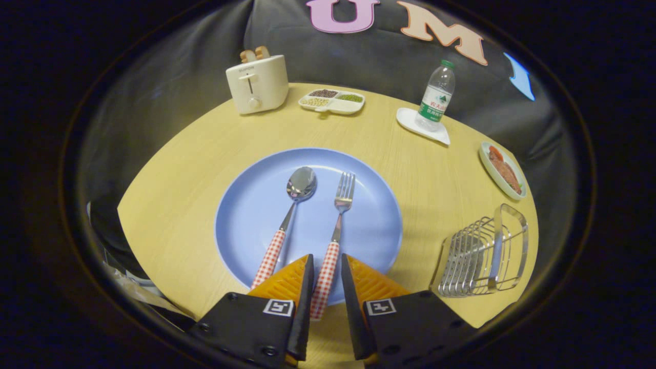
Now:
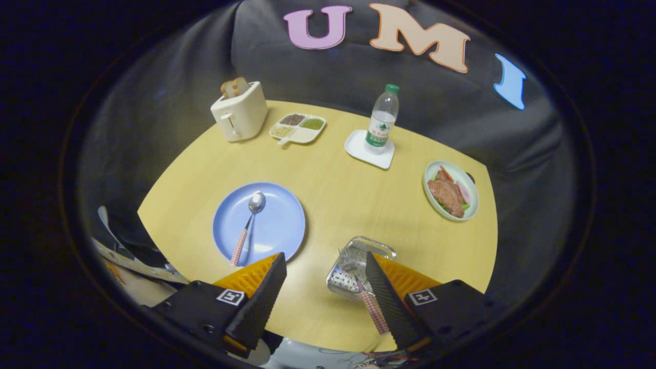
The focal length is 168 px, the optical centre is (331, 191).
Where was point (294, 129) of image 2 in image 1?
[330, 101]
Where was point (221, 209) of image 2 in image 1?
[234, 191]
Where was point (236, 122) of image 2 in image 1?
[258, 86]
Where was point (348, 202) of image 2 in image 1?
[428, 178]
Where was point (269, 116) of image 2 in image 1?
[292, 93]
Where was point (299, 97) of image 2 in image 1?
[320, 80]
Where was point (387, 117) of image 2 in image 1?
[445, 89]
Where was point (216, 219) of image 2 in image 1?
[224, 207]
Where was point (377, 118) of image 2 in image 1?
[436, 89]
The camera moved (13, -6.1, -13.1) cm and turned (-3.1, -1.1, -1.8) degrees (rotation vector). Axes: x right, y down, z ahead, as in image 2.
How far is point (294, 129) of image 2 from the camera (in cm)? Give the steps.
Same point in image 1: (330, 101)
Lens distortion: too large to triangulate
Estimated depth ≈ 49.1 cm
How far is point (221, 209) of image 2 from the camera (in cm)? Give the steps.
Same point in image 1: (234, 191)
Lens distortion: too large to triangulate
Estimated depth ≈ 31.9 cm
